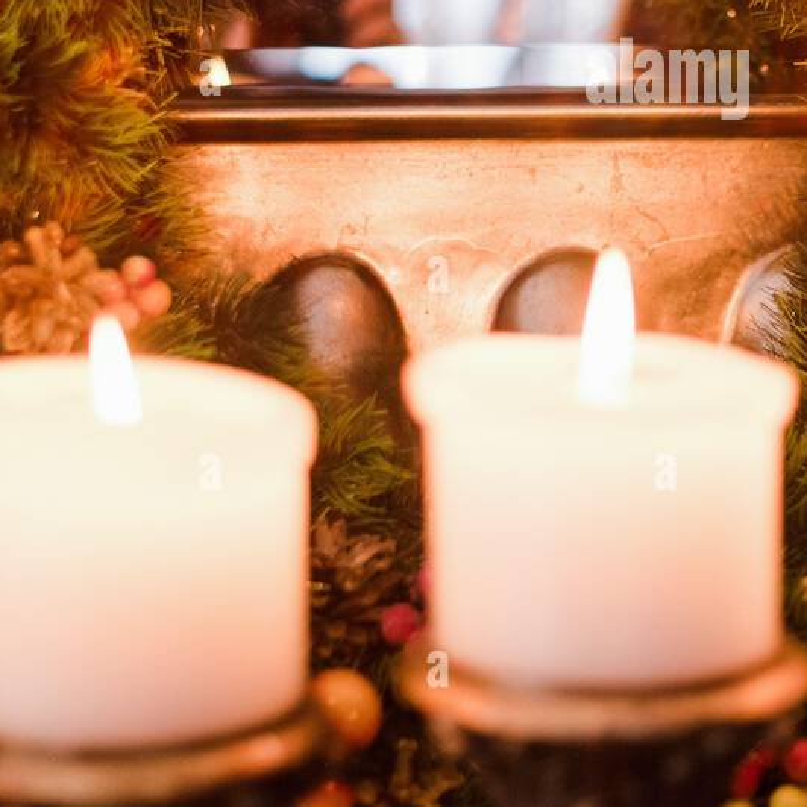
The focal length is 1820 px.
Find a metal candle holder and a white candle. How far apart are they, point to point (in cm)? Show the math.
Metal candle holder: pixel (97, 775), depth: about 31.5 cm
White candle: pixel (601, 501), depth: about 32.1 cm
Offset across the image: about 9.9 cm
Depth offset = 32.1 - 31.5 = 0.6 cm
Straight-line distance = sqrt(offset across the image^2 + depth offset^2) = sqrt(9.9^2 + 0.6^2) = 9.9 cm
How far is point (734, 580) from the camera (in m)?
0.330
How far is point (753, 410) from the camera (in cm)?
33.2
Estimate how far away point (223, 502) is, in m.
0.327
